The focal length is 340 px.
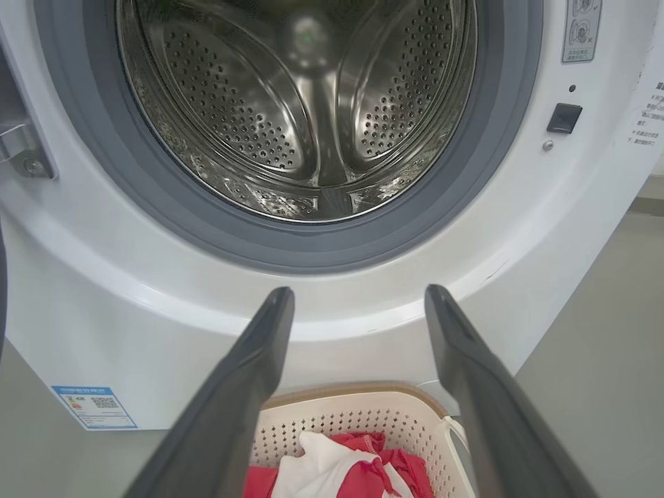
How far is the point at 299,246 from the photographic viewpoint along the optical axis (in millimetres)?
333

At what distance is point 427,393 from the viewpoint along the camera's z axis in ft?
1.349

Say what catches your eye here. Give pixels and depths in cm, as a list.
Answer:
- basket (357, 416): 43.8 cm

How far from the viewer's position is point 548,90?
0.766ft

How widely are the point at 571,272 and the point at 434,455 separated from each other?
0.270 meters

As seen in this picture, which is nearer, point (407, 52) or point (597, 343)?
point (407, 52)

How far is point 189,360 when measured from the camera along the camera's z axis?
38.3 centimetres

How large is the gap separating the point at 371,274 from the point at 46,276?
0.943 feet

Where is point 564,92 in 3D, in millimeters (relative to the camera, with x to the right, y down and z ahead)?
(173, -117, 234)

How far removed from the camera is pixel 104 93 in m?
0.231

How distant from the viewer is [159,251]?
0.310 m

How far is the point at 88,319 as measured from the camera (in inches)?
13.27

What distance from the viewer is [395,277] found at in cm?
34.5

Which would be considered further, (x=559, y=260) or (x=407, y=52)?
(x=407, y=52)

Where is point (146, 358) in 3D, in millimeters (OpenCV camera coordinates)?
(-198, 118, 378)

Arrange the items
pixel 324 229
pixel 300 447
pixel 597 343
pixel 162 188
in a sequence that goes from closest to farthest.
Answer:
pixel 162 188, pixel 324 229, pixel 300 447, pixel 597 343

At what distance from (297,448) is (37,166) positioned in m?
0.409

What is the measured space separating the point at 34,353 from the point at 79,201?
20.8cm
